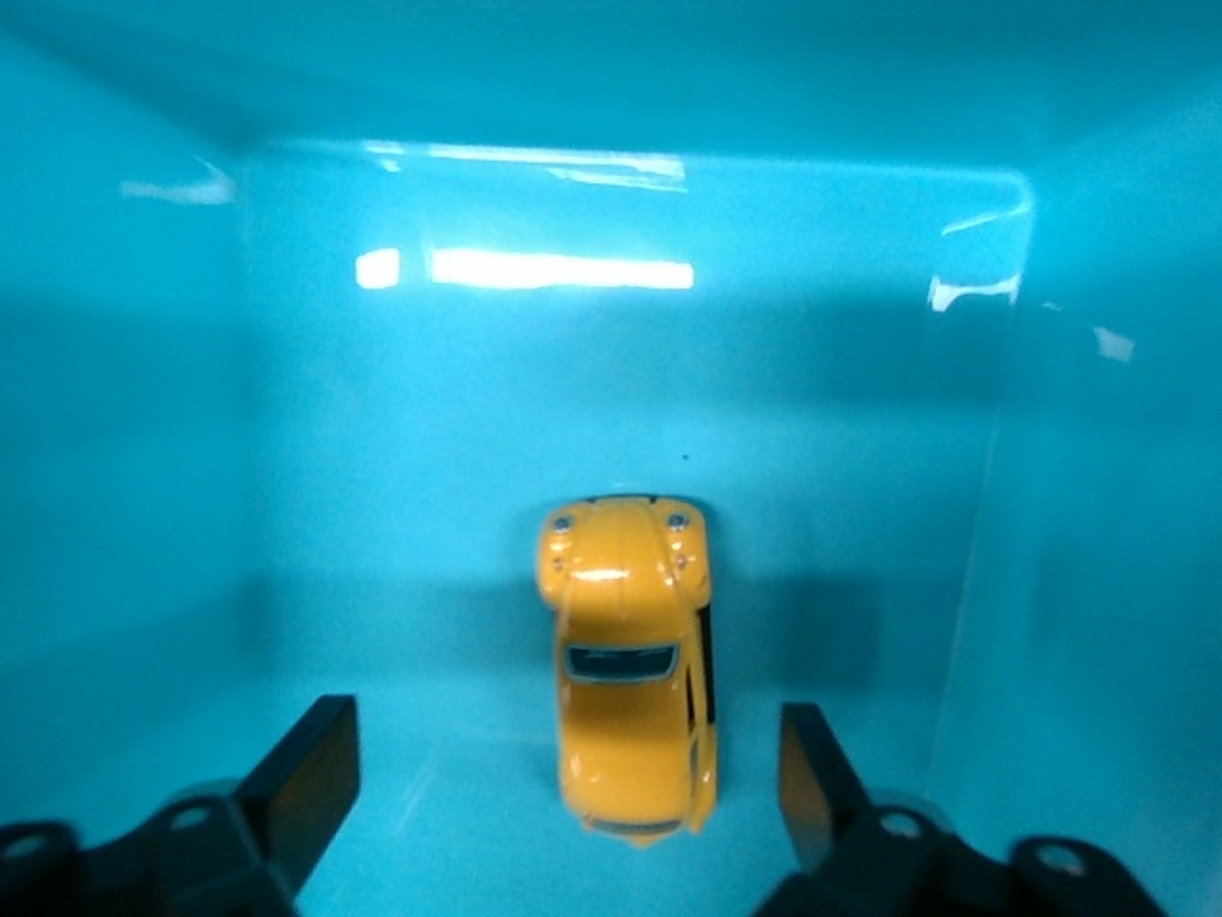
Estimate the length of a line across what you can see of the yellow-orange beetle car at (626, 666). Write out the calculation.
Actual size ≈ 9.6 cm
Edges: (619, 496), (635, 842)
Size in pixels = √((635 − 619)² + (842 − 496)²) = 346 px
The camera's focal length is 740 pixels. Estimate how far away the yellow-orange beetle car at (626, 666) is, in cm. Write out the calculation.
Distance = focal length × actual size / size in pixels = 740 × 9.6 / 346 = 20.5 cm
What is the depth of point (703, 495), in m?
0.212
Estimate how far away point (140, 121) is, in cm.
17.7
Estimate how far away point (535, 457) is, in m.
0.214
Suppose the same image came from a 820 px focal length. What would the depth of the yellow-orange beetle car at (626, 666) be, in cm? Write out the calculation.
Distance = focal length × actual size / size in pixels = 820 × 9.6 / 346 = 22.8 cm
